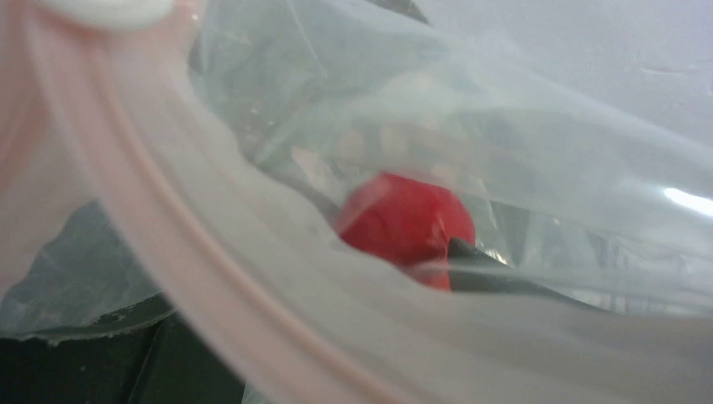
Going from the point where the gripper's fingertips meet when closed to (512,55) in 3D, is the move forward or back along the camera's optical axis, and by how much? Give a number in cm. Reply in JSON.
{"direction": "forward", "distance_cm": 35.7}

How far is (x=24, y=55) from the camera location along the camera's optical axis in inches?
6.36

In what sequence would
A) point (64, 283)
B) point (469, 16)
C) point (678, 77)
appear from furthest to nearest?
point (469, 16), point (678, 77), point (64, 283)

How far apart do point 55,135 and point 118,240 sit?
0.06 meters

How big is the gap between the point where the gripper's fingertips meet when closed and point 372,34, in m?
0.30

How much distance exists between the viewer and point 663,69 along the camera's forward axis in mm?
431

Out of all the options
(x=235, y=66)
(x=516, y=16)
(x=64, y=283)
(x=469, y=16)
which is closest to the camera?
(x=64, y=283)

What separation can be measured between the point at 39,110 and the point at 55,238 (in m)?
0.07

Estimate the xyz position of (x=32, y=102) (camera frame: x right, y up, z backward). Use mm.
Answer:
(-144, 44, -158)

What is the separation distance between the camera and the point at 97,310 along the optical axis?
130 millimetres

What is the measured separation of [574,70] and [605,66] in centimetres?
3.5

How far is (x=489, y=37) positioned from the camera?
0.52 meters

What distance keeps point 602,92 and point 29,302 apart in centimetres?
58.2

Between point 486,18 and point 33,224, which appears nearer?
point 33,224

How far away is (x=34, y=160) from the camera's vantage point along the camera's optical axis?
0.497 ft

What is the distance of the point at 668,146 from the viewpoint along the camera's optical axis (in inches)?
17.78

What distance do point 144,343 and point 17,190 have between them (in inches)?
5.00

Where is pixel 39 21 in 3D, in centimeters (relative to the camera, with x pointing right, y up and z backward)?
(-15.3, 8.6, -17.1)

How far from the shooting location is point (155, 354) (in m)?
0.07

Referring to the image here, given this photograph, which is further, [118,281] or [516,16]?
[516,16]

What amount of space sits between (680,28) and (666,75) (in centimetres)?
5.0

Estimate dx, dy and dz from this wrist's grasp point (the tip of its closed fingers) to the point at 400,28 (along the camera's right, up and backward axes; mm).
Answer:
(47, 224, -275)

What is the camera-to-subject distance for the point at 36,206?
0.454 ft

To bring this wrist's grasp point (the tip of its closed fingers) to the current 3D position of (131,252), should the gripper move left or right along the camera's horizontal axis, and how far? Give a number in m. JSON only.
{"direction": "left", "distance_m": 0.093}

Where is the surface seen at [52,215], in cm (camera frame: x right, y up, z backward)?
(-12.0, -0.5, -13.9)

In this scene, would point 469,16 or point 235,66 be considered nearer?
point 235,66

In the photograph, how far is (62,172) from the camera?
153 millimetres
